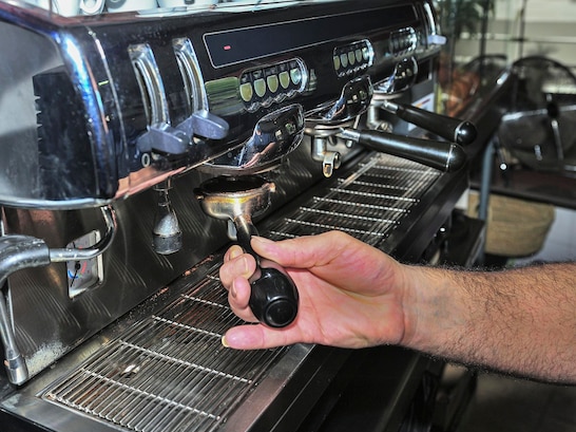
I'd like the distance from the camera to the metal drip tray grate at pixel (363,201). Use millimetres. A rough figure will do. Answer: Around 1126 millimetres.
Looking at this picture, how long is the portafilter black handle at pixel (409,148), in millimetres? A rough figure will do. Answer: Around 115 millimetres.
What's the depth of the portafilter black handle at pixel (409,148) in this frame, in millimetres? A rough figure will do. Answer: Around 907 millimetres.
